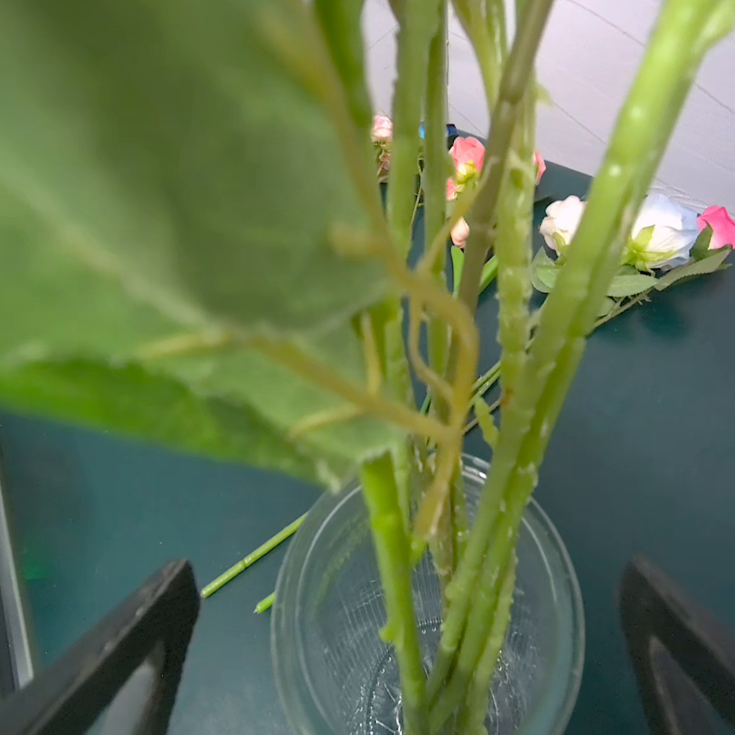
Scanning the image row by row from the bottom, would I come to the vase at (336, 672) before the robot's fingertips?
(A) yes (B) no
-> A
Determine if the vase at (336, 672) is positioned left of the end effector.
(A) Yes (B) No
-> A
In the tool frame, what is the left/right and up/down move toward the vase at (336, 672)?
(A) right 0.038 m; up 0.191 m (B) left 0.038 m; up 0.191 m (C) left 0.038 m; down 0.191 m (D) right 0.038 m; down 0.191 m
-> C
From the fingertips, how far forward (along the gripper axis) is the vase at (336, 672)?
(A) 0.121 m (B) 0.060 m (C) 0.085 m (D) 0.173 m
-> C
